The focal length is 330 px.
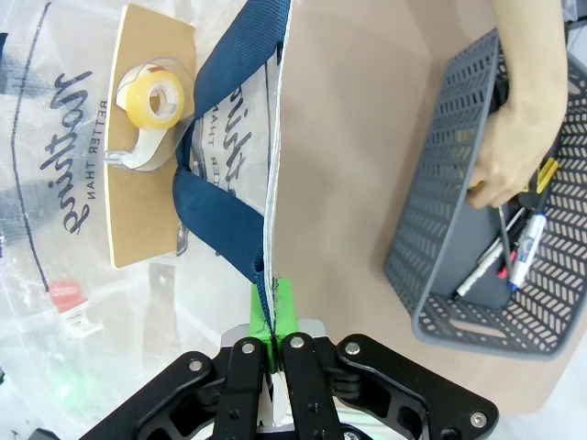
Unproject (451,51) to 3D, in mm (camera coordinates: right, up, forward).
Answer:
(192, 214, 332)

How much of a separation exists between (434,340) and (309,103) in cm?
26.8

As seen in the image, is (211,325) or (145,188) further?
(211,325)

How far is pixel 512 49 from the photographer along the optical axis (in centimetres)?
18.8

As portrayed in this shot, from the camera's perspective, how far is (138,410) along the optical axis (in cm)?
7.5

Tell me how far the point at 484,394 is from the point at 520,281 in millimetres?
219

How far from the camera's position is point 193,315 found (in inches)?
14.75

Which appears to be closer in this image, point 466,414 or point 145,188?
point 466,414

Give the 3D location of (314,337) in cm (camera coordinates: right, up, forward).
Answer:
(0.7, -3.9, 11.1)

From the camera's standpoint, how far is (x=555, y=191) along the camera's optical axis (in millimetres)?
337

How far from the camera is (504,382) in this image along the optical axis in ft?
1.433

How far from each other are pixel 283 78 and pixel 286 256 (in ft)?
0.651

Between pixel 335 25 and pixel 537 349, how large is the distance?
0.430 m

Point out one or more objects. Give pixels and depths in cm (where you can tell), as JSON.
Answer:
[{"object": "blue handle", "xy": [230, 82]}, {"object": "brown card", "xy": [138, 211], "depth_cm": 23.8}]

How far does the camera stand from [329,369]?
97 mm

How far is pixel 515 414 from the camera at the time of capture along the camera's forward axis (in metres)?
0.461

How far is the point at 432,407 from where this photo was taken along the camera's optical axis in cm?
7.2
